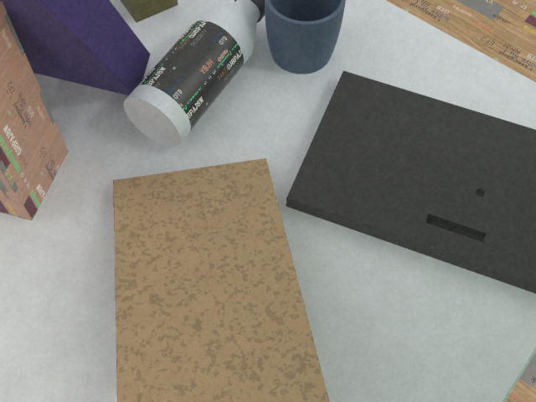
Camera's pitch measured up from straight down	30 deg
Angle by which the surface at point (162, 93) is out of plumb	80 deg
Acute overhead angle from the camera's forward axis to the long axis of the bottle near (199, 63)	30 deg
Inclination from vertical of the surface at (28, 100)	0 deg
